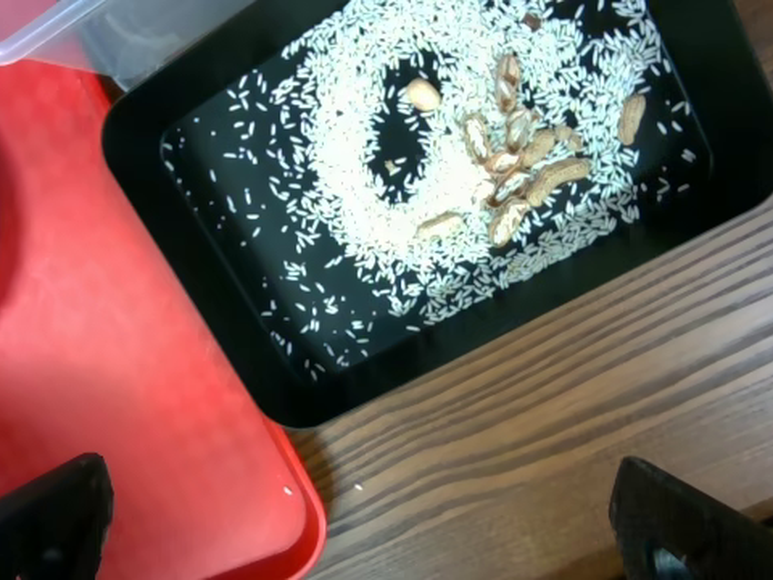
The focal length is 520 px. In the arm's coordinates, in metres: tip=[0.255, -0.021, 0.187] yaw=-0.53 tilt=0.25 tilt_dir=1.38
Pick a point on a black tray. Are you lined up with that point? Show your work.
Black tray: at (739, 139)
Where the gripper would land: (393, 286)
Offset right in the image ≈ 0.160 m
Offset up in the image ≈ 0.077 m
Image right, in the arm's axes = (cos(yaw), sin(yaw)) = (cos(-0.53), sin(-0.53)) = (0.863, -0.506)
Image up, in the arm's axes = (-sin(yaw), cos(yaw)) = (0.506, 0.863)
Move = offset right * image right + offset up * image up = 0.160 * (0.863, -0.506) + 0.077 * (0.506, 0.863) = (0.177, -0.015) m
New position = tip + move = (0.255, -0.021) + (0.177, -0.015) = (0.432, -0.036) m
Length of the move = sqrt(0.177^2 + (-0.015)^2) = 0.178 m
Lined up (within 0.02 m)? 0.178 >= 0.02, so no
